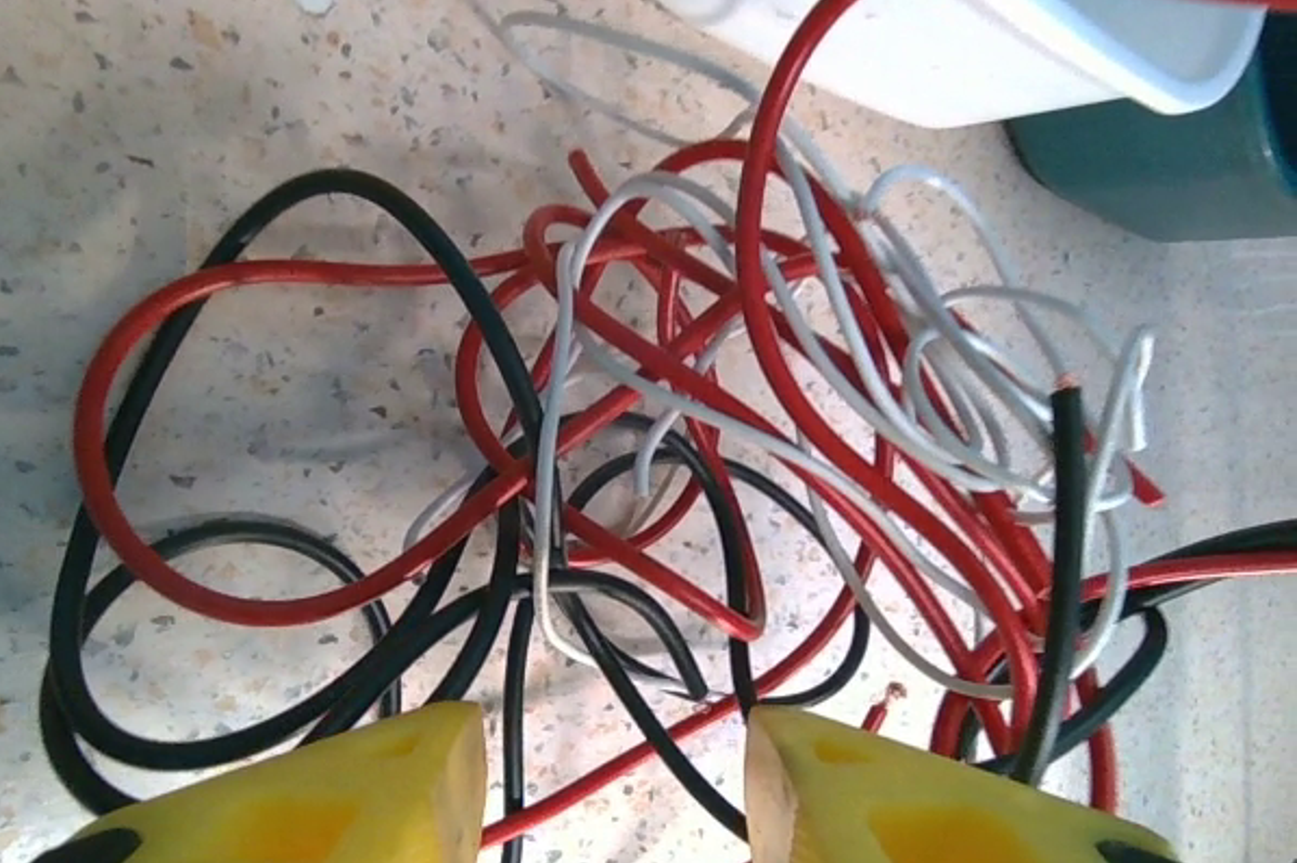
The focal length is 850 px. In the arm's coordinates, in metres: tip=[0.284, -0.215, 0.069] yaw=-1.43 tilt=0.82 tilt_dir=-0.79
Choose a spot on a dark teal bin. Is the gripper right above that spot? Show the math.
Dark teal bin: pixel (1206, 172)
Where the gripper would land: (389, 647)
Error right in the image ≈ 0.204 m
Error up in the image ≈ 0.101 m
Image right, in the arm's axes = (cos(yaw), sin(yaw)) = (cos(-1.43), sin(-1.43)) = (0.140, -0.990)
Image up, in the arm's axes = (-sin(yaw), cos(yaw)) = (0.990, 0.140)
Move = error right · image right + error up · image up = 0.204 · (0.140, -0.990) + 0.101 · (0.990, 0.140) = (0.129, -0.188) m
New position = tip + move = (0.284, -0.215) + (0.129, -0.188) = (0.413, -0.403) m
Distance to move = √(0.129² + (-0.188)²) = 0.228 m
Lined up (within 0.02 m)? 0.228 ≥ 0.02, so no
